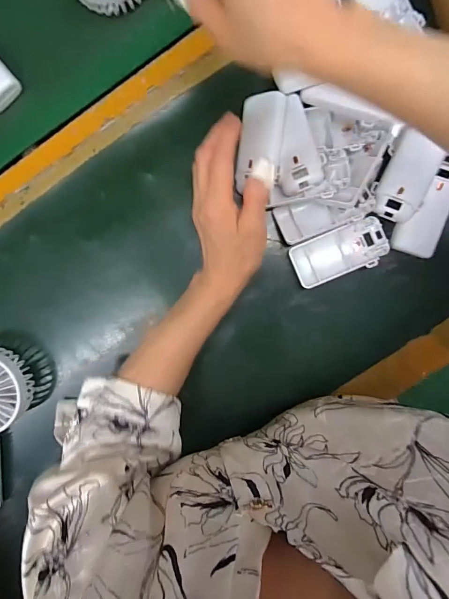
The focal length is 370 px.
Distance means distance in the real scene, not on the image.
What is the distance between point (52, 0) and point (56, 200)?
0.208 m

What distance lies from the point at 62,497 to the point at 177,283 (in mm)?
222

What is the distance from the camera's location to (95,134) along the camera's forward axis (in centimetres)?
37.7

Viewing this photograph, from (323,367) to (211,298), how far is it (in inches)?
6.50

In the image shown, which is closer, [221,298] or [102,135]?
[221,298]

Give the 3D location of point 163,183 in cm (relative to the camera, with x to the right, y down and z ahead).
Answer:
(-6.3, -12.0, 38.0)

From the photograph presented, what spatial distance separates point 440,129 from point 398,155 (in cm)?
13.6

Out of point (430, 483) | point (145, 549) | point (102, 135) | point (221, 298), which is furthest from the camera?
point (102, 135)

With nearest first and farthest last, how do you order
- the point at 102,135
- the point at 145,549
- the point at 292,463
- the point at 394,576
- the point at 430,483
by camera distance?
the point at 394,576 < the point at 430,483 < the point at 145,549 < the point at 292,463 < the point at 102,135

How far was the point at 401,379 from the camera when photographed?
0.397m

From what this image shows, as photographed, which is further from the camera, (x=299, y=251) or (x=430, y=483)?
(x=299, y=251)

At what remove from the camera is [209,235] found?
30.7cm

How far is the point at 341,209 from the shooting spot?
37.2cm

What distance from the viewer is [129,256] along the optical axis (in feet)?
1.295

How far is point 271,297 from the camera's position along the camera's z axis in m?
0.393

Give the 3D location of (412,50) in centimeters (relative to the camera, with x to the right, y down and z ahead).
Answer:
(11.1, -14.7, 21.7)

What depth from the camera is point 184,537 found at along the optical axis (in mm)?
247

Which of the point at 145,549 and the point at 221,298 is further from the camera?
the point at 221,298

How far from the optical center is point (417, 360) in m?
0.396

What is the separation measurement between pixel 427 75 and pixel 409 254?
0.637ft

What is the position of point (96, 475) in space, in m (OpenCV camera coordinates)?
(-0.099, 0.137, 0.285)

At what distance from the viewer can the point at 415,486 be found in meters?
0.222

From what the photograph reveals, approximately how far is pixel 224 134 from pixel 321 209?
130 mm
